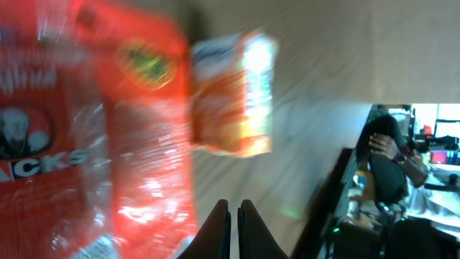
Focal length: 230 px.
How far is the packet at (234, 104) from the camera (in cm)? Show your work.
Physical size ≈ 7.3 cm
Edge pixels: (234, 34), (234, 155)
Size in pixels = 155 − 34 = 121 px
Depth = focal length × physical size ÷ size in pixels = 230 × 7.3 ÷ 121 = 13.9 cm
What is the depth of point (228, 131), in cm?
14.4
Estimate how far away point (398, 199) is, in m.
1.488
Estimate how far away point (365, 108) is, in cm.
66.7
